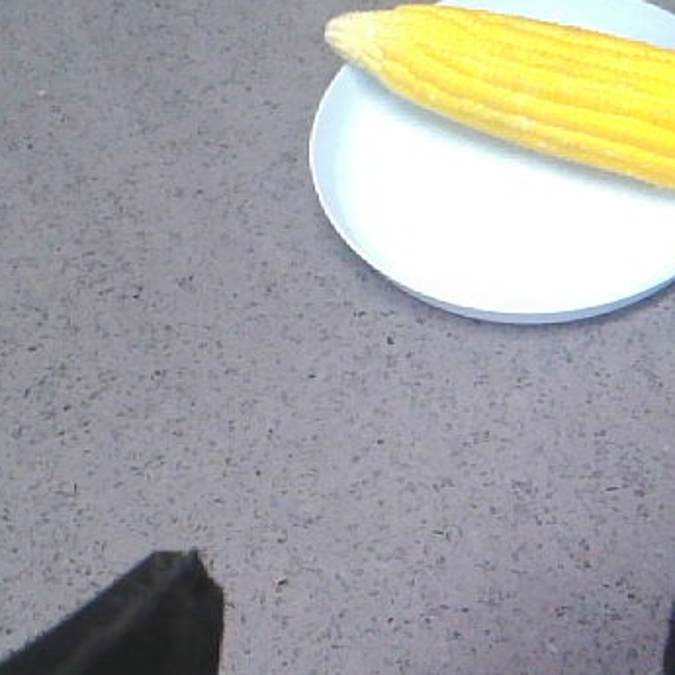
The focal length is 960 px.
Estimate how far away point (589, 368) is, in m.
0.360
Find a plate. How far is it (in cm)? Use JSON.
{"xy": [495, 231], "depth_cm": 39.1}
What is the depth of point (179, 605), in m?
0.105
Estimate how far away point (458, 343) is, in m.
0.369
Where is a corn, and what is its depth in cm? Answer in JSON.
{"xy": [640, 110], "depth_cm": 36.7}
